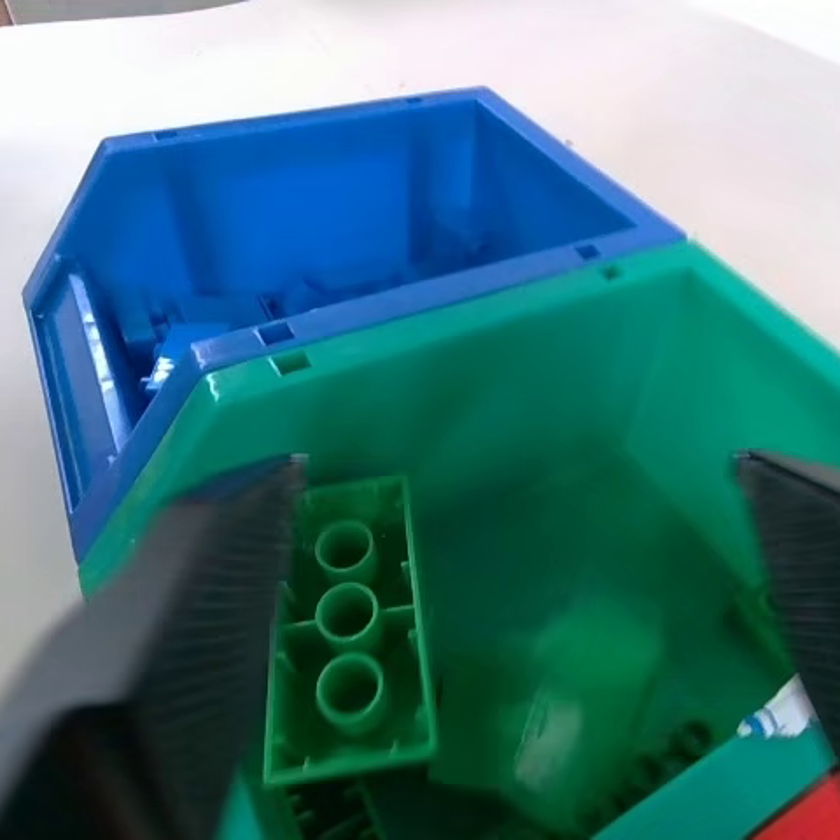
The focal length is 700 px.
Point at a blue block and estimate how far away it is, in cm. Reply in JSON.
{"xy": [336, 219], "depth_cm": 26.8}
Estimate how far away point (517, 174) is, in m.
0.264
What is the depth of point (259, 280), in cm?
26.5
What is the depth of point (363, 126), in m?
0.254
